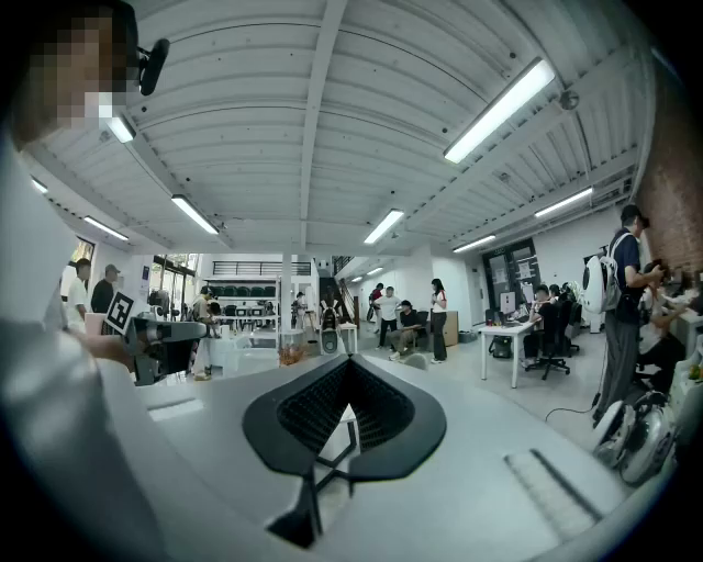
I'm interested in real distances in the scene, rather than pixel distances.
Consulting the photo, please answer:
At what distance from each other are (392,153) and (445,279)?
3739 millimetres

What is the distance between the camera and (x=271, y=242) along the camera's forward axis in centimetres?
407.4

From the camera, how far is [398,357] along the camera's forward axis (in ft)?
10.96

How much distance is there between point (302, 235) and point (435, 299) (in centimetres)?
306.7

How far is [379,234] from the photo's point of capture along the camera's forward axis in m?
2.93

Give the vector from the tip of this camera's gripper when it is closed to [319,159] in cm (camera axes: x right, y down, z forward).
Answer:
(-36.8, -142.6, 161.7)

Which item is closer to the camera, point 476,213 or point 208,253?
point 476,213

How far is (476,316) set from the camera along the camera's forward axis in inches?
173.50

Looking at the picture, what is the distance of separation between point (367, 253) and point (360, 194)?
2.44 meters

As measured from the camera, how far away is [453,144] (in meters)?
1.10

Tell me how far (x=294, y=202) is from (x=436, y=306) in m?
3.27

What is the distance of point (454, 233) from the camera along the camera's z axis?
152.35 inches

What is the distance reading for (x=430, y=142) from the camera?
1442mm

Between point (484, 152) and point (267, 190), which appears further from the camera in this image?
point (267, 190)

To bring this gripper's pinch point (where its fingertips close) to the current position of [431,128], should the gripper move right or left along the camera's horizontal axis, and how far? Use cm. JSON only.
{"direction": "right", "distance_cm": 83.4}

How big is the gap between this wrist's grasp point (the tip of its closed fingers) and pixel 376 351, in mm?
4256

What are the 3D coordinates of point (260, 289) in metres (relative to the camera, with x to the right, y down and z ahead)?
(-2.027, 0.320, 3.476)

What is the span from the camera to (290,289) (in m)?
4.06

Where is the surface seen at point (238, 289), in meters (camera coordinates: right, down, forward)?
(-2.529, 0.321, 3.341)

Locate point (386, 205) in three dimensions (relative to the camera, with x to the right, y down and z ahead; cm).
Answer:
(62.3, -122.2, 276.5)

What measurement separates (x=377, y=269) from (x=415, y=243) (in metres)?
1.72

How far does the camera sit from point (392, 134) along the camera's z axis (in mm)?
1400

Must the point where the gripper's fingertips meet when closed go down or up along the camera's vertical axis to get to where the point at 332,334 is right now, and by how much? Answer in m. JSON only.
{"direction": "down", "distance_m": 1.137}

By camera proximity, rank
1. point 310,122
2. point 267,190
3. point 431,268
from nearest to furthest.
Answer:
1. point 310,122
2. point 267,190
3. point 431,268

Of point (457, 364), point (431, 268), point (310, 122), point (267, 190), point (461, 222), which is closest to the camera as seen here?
point (310, 122)

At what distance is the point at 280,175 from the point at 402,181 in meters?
1.68

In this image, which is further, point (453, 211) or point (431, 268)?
point (431, 268)
